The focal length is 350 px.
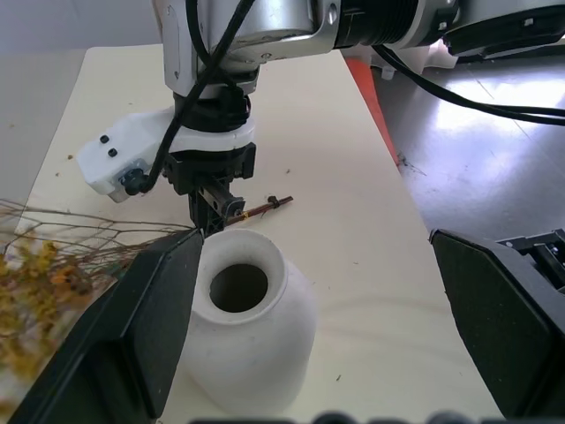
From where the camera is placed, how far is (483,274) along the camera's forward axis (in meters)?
0.078

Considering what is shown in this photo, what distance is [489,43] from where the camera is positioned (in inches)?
8.70

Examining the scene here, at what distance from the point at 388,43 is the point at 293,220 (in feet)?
0.599

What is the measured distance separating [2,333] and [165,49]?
9.96 inches

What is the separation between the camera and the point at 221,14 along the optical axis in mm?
177

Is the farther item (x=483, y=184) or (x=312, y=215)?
(x=483, y=184)

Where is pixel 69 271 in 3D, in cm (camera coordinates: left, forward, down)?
(18.6, 30.0, 5.0)

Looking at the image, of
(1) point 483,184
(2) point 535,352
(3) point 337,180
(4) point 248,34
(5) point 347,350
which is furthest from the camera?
(1) point 483,184

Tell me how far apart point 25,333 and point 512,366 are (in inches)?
12.93

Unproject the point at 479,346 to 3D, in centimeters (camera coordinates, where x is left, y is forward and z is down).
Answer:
(-4.5, 7.8, 3.0)

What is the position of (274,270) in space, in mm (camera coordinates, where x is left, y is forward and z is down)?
(4, 164, 27)

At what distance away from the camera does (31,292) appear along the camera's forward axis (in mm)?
288

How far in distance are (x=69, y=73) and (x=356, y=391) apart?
593mm

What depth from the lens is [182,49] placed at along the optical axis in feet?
0.632

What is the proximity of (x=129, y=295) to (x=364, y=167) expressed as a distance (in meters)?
0.360

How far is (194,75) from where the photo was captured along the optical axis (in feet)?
0.661

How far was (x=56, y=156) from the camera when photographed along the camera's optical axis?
1.366 feet

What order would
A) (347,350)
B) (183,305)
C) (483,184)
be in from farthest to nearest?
(483,184)
(347,350)
(183,305)

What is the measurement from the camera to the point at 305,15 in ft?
0.624

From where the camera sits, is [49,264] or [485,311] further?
[49,264]

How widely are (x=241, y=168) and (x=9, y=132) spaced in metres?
0.384

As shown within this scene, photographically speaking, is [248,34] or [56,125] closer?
[248,34]

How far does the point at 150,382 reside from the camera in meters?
0.067
